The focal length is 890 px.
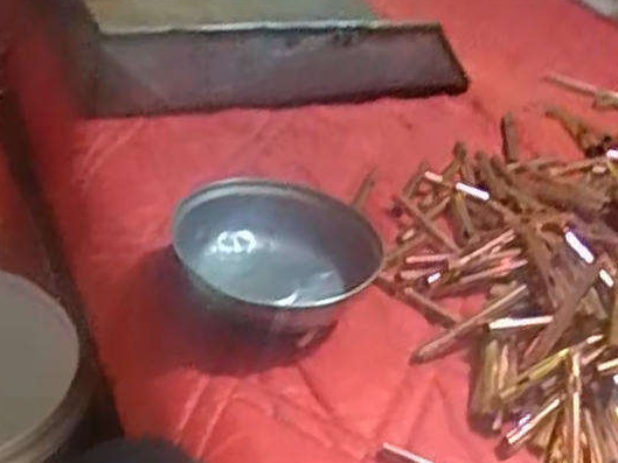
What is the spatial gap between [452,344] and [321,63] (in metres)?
0.353

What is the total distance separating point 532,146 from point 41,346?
55.4 cm

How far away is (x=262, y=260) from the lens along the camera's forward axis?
2.182 ft

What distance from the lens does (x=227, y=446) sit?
1.648 ft

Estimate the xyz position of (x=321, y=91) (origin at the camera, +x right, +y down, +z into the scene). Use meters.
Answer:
(0.013, -0.138, 0.886)

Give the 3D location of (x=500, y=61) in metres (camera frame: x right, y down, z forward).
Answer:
(0.208, -0.185, 0.987)

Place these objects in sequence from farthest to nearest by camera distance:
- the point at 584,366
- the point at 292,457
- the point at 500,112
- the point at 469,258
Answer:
1. the point at 500,112
2. the point at 469,258
3. the point at 584,366
4. the point at 292,457

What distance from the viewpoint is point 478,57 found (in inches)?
38.46

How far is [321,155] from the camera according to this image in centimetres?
83.8

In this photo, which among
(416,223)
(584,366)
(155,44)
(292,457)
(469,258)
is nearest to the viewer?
(292,457)

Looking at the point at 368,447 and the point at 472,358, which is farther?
the point at 472,358

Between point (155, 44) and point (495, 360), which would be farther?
point (155, 44)

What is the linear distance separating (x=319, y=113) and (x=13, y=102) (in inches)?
13.88

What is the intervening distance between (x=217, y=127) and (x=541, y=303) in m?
0.348

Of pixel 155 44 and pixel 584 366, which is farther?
pixel 155 44

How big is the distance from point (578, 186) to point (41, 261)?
0.543 m

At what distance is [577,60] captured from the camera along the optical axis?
1.069m

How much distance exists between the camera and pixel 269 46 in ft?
2.712

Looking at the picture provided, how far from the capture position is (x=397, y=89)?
90.8 centimetres

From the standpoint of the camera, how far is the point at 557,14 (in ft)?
3.637

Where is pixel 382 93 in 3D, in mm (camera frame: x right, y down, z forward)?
(74, -139, 909)

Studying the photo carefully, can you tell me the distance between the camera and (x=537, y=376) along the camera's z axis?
571 mm

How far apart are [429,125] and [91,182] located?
13.12 inches
